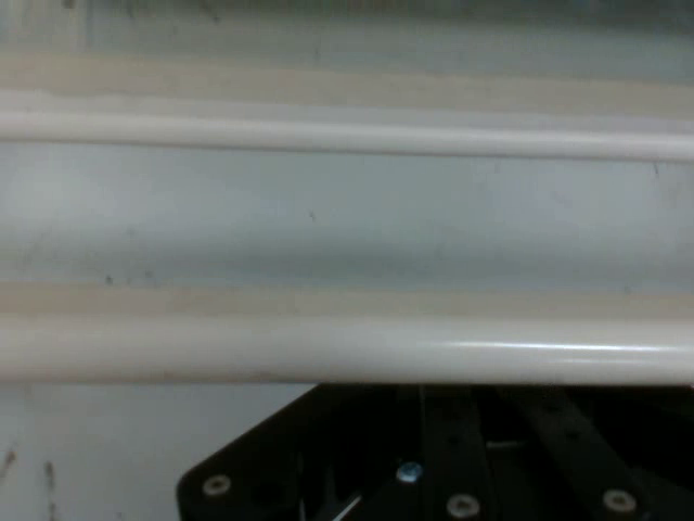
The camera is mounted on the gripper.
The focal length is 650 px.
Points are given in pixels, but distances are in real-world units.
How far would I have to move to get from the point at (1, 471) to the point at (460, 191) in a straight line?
Roughly 8.5 inches.
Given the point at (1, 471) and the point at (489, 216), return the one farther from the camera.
The point at (489, 216) is more distant.
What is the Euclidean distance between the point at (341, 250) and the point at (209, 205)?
Somewhere around 2.4 inches.
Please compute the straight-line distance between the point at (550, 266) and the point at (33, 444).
It's about 8.8 inches.
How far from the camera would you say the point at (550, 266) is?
11.6 inches from the camera.
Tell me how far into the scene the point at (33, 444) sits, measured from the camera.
About 9.8 inches from the camera.
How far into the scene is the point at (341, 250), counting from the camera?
It's about 11.2 inches away.
